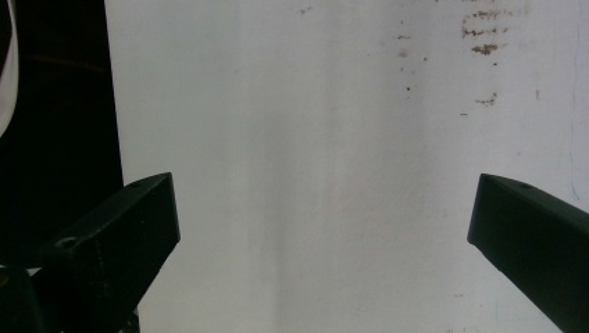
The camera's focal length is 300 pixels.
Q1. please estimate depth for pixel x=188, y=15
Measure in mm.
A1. approx. 184 mm

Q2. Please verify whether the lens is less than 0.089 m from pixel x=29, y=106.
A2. no

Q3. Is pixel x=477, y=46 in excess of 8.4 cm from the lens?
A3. yes

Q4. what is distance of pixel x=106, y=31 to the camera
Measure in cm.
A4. approx. 18.9 cm

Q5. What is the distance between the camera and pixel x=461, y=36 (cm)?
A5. approx. 19.2 cm

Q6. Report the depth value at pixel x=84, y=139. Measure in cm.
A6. approx. 19.8 cm

